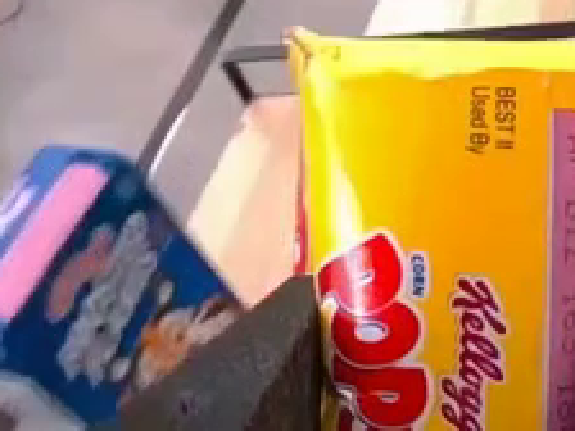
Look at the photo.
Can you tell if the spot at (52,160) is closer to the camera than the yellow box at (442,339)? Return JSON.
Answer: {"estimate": false}
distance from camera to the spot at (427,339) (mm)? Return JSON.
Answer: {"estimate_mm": 89}
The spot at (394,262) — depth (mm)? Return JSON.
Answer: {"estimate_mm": 89}
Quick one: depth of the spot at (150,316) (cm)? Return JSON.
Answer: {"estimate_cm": 29.4}
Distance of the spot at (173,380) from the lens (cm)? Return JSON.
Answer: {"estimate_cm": 7.7}
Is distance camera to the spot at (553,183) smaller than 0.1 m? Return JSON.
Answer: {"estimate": true}
